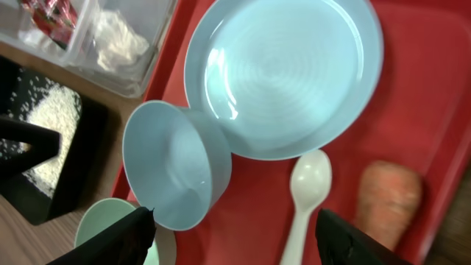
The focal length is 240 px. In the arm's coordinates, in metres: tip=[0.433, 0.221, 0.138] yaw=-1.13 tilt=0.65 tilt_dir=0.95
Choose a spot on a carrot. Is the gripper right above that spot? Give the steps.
Carrot: at (390, 192)
Where the gripper would land: (285, 186)
Offset right in the image ≈ 0.077 m
Offset up in the image ≈ 0.002 m
Image right, in the arm's axes = (cos(yaw), sin(yaw)) = (cos(-1.13), sin(-1.13)) = (0.427, -0.904)
Image up, in the arm's axes = (-sin(yaw), cos(yaw)) = (0.904, 0.427)
Move = offset right × image right + offset up × image up = 0.077 × (0.427, -0.904) + 0.002 × (0.904, 0.427) = (0.035, -0.069) m
Target = tip + move = (0.433, 0.221) + (0.035, -0.069) = (0.468, 0.152) m
Distance to move = √(0.035² + (-0.069)²) = 0.077 m
Lined up (within 0.02 m)? 0.077 ≥ 0.02, so no
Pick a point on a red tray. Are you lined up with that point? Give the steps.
Red tray: at (409, 131)
Where the gripper would land: (285, 186)
Offset right in the image ≈ 0.102 m
Offset up in the image ≈ 0.048 m
Image right, in the arm's axes = (cos(yaw), sin(yaw)) = (cos(-1.13), sin(-1.13)) = (0.427, -0.904)
Image up, in the arm's axes = (-sin(yaw), cos(yaw)) = (0.904, 0.427)
Move = offset right × image right + offset up × image up = 0.102 × (0.427, -0.904) + 0.048 × (0.904, 0.427) = (0.087, -0.072) m
Target = tip + move = (0.433, 0.221) + (0.087, -0.072) = (0.520, 0.149) m
Distance to move = √(0.087² + (-0.072)²) = 0.113 m
Lined up (within 0.02 m)? 0.113 ≥ 0.02, so no
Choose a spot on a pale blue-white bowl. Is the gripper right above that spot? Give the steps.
Pale blue-white bowl: at (283, 63)
Where the gripper would land: (285, 186)
Offset right in the image ≈ 0.001 m
Offset up in the image ≈ 0.120 m
Image right, in the arm's axes = (cos(yaw), sin(yaw)) = (cos(-1.13), sin(-1.13)) = (0.427, -0.904)
Image up, in the arm's axes = (-sin(yaw), cos(yaw)) = (0.904, 0.427)
Move = offset right × image right + offset up × image up = 0.001 × (0.427, -0.904) + 0.120 × (0.904, 0.427) = (0.109, 0.050) m
Target = tip + move = (0.433, 0.221) + (0.109, 0.050) = (0.542, 0.271) m
Distance to move = √(0.109² + 0.050²) = 0.120 m
Lined up (within 0.02 m)? 0.120 ≥ 0.02, so no
